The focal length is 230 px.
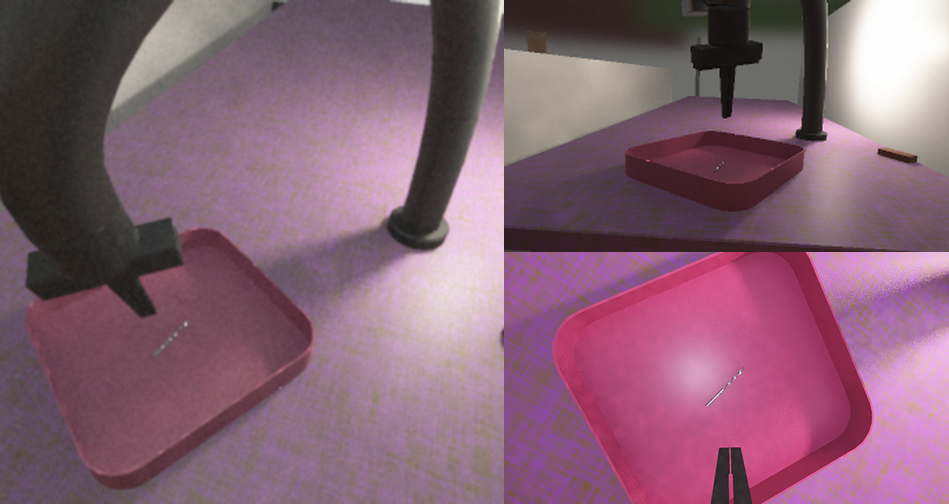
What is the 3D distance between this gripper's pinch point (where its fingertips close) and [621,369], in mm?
153

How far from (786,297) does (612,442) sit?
0.819 ft

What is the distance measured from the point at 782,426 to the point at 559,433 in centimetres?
24.4

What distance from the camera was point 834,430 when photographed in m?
0.292

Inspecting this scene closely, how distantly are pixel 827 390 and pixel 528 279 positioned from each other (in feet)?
1.142

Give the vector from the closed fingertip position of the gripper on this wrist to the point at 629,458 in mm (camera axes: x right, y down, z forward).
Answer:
(-108, 35, 85)

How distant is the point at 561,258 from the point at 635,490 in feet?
0.813

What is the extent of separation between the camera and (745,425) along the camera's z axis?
273mm

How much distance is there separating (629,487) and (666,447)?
2.04 inches

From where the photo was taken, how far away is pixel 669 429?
0.260 meters

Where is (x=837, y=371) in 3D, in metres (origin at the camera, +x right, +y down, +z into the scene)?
(0.137, -0.008, 0.288)

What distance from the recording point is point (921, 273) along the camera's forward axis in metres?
0.307

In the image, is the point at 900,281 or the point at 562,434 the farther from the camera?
the point at 900,281

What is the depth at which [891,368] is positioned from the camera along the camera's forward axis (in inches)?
12.01

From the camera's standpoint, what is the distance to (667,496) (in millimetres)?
262

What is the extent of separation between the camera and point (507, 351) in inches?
9.24

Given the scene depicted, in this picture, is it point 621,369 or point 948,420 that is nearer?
point 621,369

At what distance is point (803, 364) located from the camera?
11.11 inches

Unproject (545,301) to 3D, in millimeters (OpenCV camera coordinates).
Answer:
(-185, -78, 239)

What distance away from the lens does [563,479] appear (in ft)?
0.811

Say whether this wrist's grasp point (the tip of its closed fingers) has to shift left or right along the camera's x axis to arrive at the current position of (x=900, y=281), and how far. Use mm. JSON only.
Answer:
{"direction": "right", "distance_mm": 224}

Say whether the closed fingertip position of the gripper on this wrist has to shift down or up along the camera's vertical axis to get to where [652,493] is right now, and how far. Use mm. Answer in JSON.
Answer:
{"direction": "down", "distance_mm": 77}

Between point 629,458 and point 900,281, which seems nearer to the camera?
point 629,458

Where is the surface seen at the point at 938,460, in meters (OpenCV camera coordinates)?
(0.291, 0.113, 0.322)

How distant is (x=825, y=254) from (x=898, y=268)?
0.104 metres
